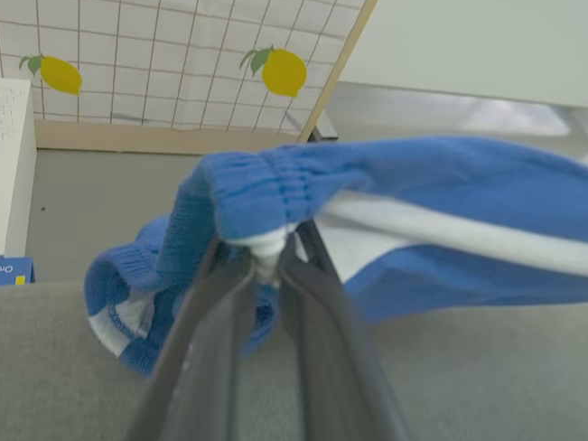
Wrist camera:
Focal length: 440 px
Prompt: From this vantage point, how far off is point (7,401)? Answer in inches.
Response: 7.1in

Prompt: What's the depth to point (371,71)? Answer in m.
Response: 0.970m

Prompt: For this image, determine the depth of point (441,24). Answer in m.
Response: 0.918m

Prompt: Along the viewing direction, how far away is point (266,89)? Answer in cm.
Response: 70.2cm

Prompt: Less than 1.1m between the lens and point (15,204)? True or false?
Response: true

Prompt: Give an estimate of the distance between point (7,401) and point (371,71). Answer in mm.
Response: 936mm

